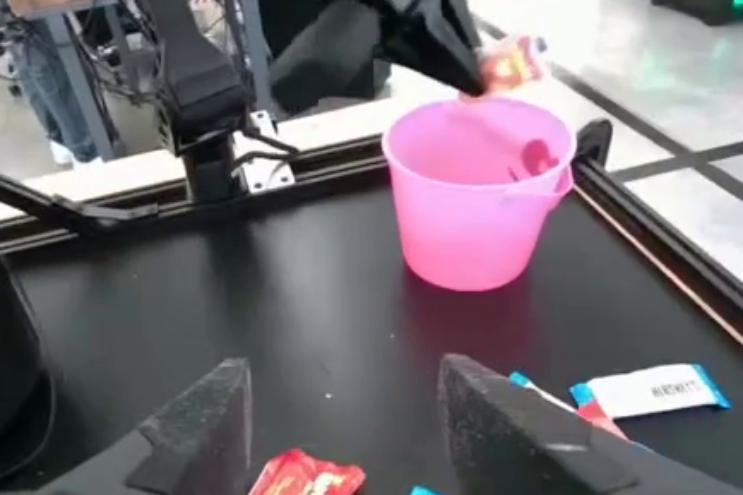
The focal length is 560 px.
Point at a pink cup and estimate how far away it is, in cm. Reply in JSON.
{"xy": [480, 155], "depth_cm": 51.2}
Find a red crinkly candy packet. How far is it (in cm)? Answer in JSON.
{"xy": [303, 485], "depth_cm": 35.6}
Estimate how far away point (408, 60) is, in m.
0.332
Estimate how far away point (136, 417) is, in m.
0.433
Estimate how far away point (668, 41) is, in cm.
267.2
